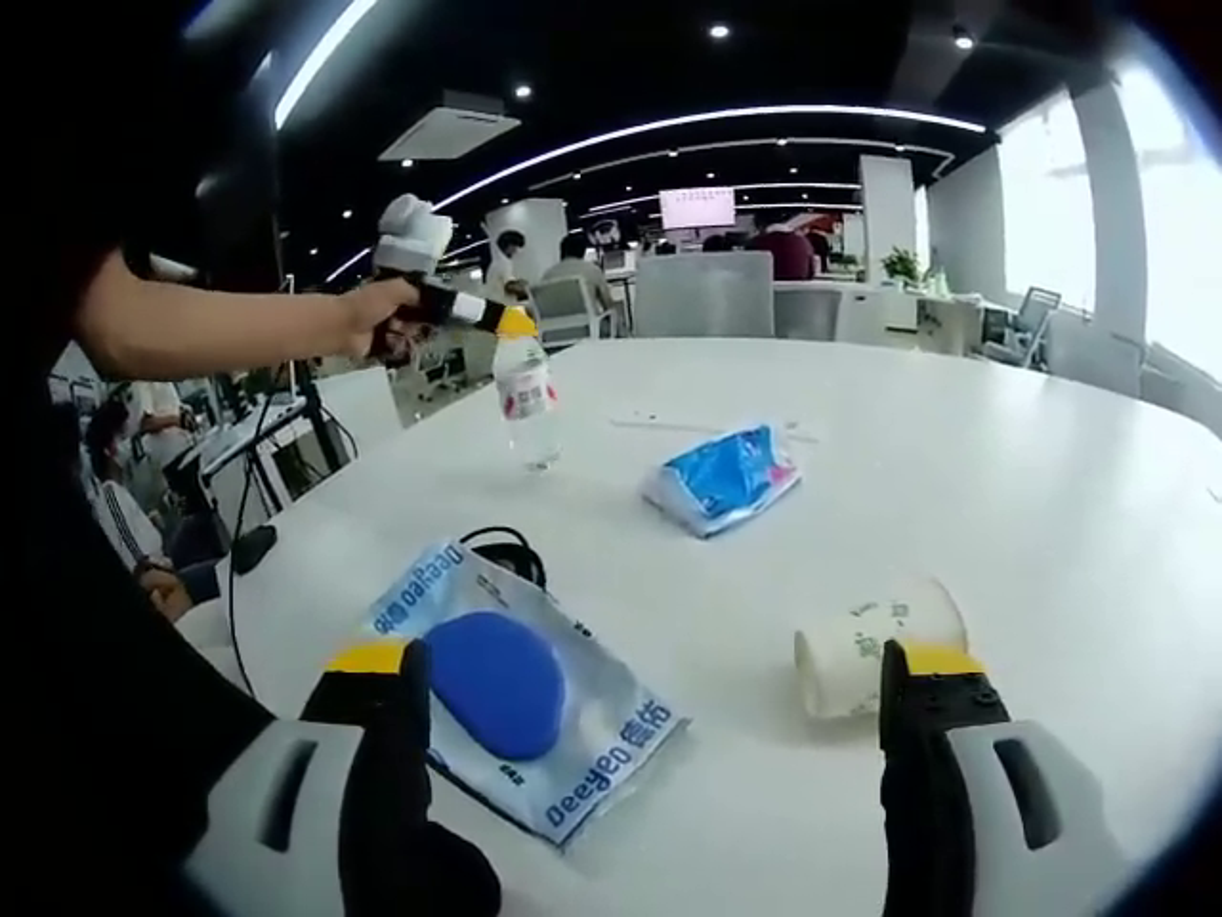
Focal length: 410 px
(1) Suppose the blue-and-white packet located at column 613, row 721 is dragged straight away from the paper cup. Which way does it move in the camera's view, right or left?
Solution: left
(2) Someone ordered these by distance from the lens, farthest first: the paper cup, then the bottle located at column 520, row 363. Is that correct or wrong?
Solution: wrong
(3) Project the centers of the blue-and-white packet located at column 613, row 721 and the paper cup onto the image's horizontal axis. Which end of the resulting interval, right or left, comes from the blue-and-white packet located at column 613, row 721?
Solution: left
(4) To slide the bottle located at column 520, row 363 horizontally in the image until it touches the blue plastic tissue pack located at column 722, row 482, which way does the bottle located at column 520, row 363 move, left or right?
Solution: right
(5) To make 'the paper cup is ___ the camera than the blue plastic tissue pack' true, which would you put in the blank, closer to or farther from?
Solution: closer to
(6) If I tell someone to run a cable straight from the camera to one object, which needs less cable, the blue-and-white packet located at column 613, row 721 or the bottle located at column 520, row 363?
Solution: the blue-and-white packet
